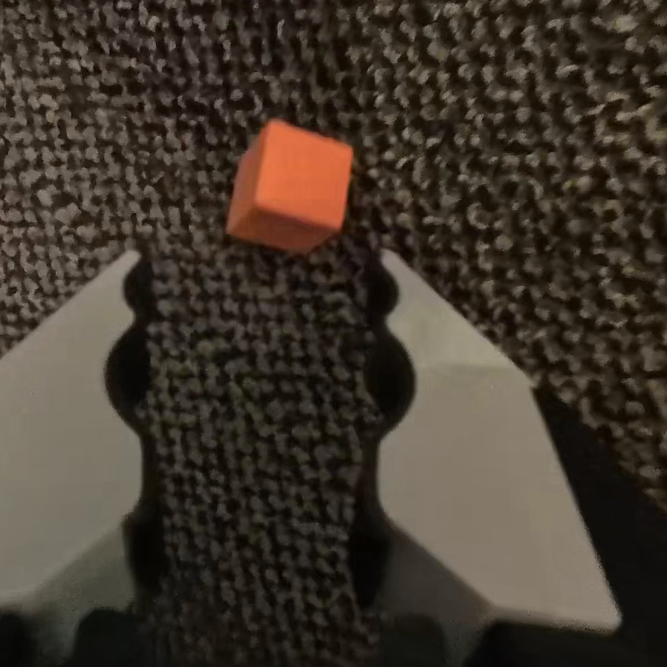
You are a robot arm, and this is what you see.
1. Give me the depth of the surface at (281, 424).
A. 20.0 cm
B. 10.5 cm
A. 20.0 cm
2. Give me the range from the camera to the surface at (495, 19).
A. 17.4 cm
B. 25.3 cm
A. 17.4 cm
3. From this vantage point, how far off is the surface at (578, 321)?
A. 18.1 cm
B. 37.1 cm
C. 76.0 cm
A. 18.1 cm
4. Guess how far the surface at (549, 338) is from the lens.
A. 12.1 cm
B. 8.0 cm
C. 18.3 cm
D. 5.2 cm
C. 18.3 cm
5. Determine the distance from the surface at (495, 19) to the surface at (570, 223).
A. 4.3 cm
B. 9.0 cm
C. 6.2 cm
C. 6.2 cm
6. How far is the surface at (70, 198) from the surface at (281, 424)?
A. 10.9 cm
B. 45.5 cm
C. 22.3 cm
A. 10.9 cm
7. The surface at (566, 278) — depth?
A. 18.0 cm
B. 30.2 cm
C. 84.7 cm
D. 50.6 cm
A. 18.0 cm
8. Report the point-to-point distance between the surface at (549, 338) and the surface at (566, 278). Report lengths in centimetres.
1.8 cm
